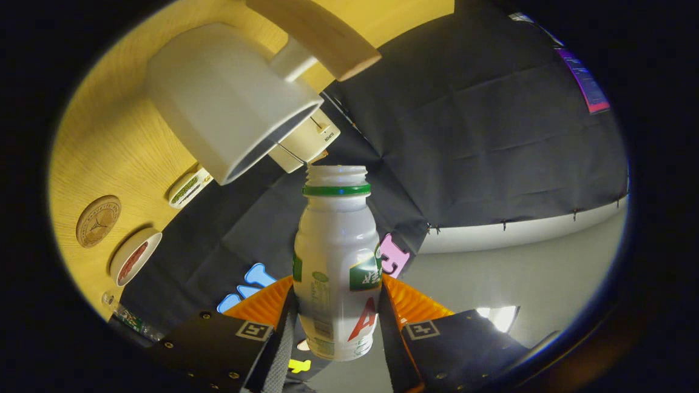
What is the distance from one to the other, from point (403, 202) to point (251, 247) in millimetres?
1111

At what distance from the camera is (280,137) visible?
16.5 centimetres

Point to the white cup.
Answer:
[224,102]

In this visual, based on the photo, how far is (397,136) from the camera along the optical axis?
1066 mm

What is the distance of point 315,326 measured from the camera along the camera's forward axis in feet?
0.316

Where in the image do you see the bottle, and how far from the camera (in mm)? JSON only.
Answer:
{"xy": [336, 268], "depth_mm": 87}

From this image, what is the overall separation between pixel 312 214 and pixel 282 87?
0.073 meters

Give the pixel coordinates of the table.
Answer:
(105, 147)

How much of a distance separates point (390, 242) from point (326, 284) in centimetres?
132.7

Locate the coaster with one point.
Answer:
[97,221]

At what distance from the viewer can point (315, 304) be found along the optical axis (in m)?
0.092

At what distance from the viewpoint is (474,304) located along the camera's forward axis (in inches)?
59.92

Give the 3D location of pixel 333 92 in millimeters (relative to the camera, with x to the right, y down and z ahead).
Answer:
(-85, -679, 987)

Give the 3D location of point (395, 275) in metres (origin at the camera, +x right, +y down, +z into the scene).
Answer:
(0.350, 0.667, 1.347)

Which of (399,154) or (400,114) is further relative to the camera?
(399,154)

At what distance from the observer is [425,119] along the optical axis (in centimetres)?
89.8

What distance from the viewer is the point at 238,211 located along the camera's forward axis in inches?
28.44

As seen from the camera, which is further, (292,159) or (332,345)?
(292,159)

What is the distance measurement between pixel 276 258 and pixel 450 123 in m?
1.104

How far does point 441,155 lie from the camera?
103.6 centimetres

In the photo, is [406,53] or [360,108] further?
[360,108]
